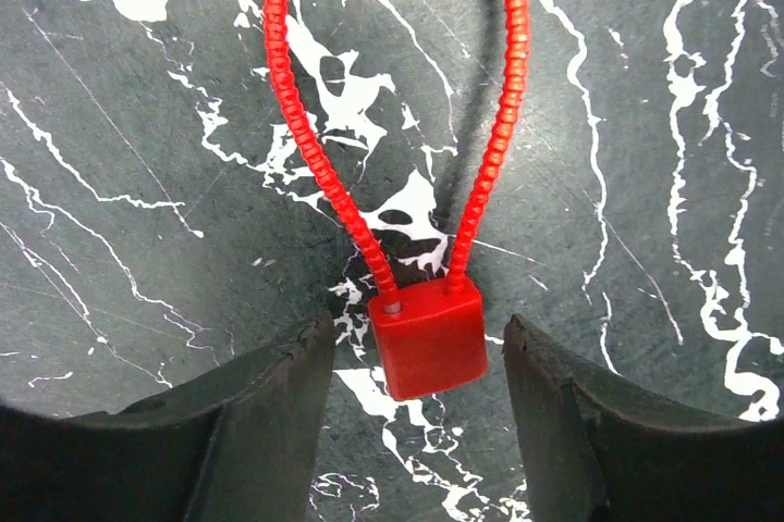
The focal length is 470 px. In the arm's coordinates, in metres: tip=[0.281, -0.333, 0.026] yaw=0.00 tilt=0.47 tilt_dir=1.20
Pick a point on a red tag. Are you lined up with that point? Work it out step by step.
Red tag: pixel (428, 336)
Going straight down, the gripper lands at: (417, 321)
Error right in the picture ≈ 0.002 m
Error up in the picture ≈ 0.001 m
Picture right, in the arm's axes = (cos(yaw), sin(yaw)) = (cos(0.00), sin(0.00)) = (1.000, 0.000)
Picture up, in the arm's axes = (-sin(yaw), cos(yaw)) = (0.000, 1.000)
Move = error right × picture right + error up × picture up = 0.002 × (1.000, 0.000) + 0.001 × (0.000, 1.000) = (0.002, 0.001) m
Target = tip + move = (0.281, -0.333) + (0.002, 0.001) = (0.283, -0.332) m
Length of the move = √(0.002² + 0.001²) = 0.002 m
Lined up (within 0.02 m)? 0.002 < 0.02, so yes
